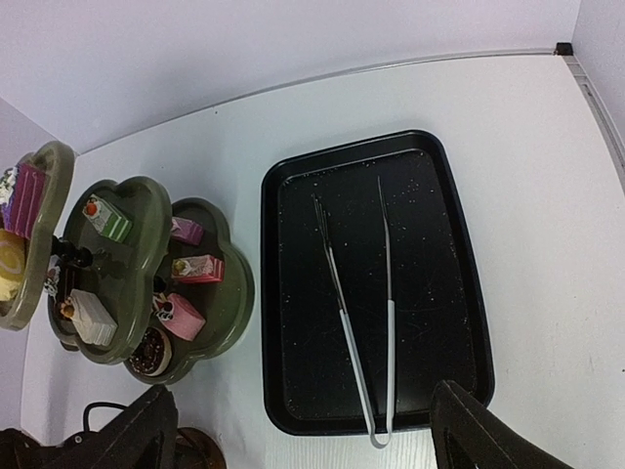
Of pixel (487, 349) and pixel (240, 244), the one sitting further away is pixel (240, 244).
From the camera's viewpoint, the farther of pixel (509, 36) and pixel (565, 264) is pixel (509, 36).
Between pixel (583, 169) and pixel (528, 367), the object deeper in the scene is pixel (583, 169).
